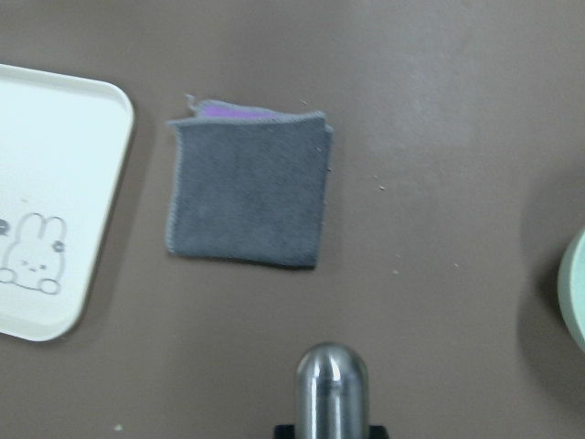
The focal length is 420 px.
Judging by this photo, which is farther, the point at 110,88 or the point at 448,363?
the point at 110,88

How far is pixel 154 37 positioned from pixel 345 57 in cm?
17.4

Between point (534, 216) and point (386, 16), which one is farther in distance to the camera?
point (386, 16)

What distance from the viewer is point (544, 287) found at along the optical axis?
31.7 cm

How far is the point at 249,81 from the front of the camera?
0.37m

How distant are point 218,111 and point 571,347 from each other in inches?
12.93

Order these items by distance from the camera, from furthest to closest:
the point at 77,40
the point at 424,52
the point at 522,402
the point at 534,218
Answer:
the point at 77,40, the point at 424,52, the point at 534,218, the point at 522,402

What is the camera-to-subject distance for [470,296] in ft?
1.05

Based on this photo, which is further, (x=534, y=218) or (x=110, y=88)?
(x=110, y=88)

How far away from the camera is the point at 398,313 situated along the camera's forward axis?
12.74 inches

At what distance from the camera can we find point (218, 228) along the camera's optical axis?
33.9cm

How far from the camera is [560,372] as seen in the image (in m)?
0.31

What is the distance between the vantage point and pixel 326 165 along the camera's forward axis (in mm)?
346

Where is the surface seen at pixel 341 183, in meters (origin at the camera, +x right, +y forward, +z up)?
(0.039, 0.346, 0.029)

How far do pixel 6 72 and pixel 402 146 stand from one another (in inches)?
14.28

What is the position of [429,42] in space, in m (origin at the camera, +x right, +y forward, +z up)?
(0.116, 0.361, 0.150)

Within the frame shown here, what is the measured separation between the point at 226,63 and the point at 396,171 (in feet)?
0.58

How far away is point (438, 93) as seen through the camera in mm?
352

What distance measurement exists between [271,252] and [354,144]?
0.371 feet

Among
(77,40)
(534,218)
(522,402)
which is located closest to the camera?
(522,402)

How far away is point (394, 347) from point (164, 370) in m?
0.18

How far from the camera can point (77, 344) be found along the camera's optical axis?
34.1 centimetres

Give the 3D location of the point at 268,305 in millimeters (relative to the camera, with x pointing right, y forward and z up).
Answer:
(-20, 333, -69)
